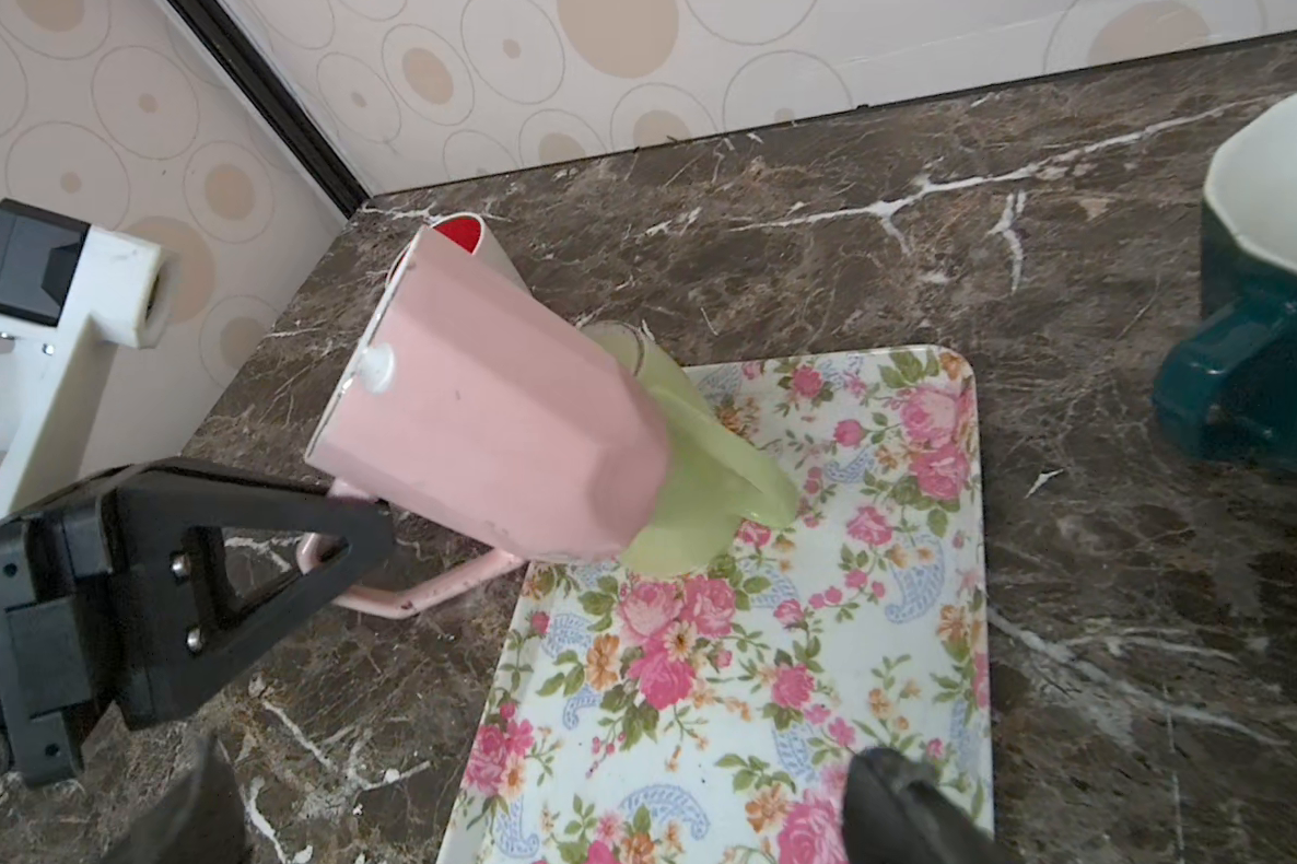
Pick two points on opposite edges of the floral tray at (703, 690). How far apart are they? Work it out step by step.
Physical size ≈ 21.5 cm
Opposite edges: (491, 690), (986, 690)
Apparent size = 986 - 491 = 495 px
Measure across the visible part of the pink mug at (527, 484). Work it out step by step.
Physical size ≈ 10.9 cm
Opposite edges: (334, 390), (634, 536)
Apparent size = sqrt((634 - 334)^2 + (536 - 390)^2) = 334 px
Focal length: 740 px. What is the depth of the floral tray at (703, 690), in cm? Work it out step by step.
Depth = focal length * physical size / apparent size = 740 * 21.5 / 495 = 32.1 cm
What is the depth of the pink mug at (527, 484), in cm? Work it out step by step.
Depth = focal length * physical size / apparent size = 740 * 10.9 / 334 = 24.1 cm
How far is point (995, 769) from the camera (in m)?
0.259
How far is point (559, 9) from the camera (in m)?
0.611
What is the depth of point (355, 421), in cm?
22.0
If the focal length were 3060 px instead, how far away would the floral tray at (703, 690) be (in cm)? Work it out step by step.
Depth = focal length * physical size / apparent size = 3060 * 21.5 / 495 = 132.9 cm
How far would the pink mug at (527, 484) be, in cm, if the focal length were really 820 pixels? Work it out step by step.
Depth = focal length * physical size / apparent size = 820 * 10.9 / 334 = 26.8 cm
